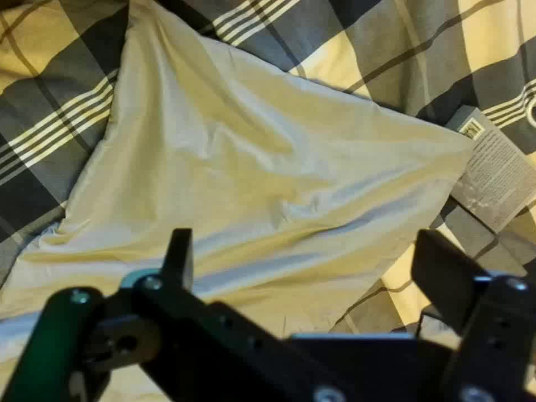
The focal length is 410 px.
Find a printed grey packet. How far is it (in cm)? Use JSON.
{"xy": [499, 172], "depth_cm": 59.5}
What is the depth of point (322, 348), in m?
0.092
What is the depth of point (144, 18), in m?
0.476
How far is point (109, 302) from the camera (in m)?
0.114
